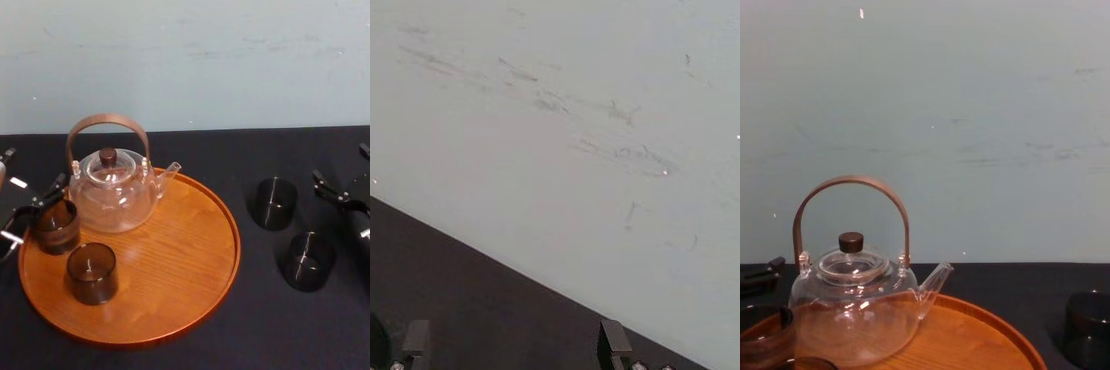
(1) Less than 30 inches from the camera: is that where pixel (373, 98) is? Write 1 for yes and 0 for no.
Solution: 1
(2) does pixel (450, 212) exceed 10 inches in distance from the camera
Write 1 for yes and 0 for no.
Solution: 1
(3) Say the depth of pixel (644, 267). Report lengths in inches. Round it. Number only.
Solution: 16
(4) Work out how far pixel (669, 361) is from the camera's viewpoint. Report lengths in inches. Round it. Number only.
Solution: 16
(5) Tell me how far it is between pixel (669, 361) and pixel (655, 169). Report lengths in inches. Round it. Number only.
Solution: 7
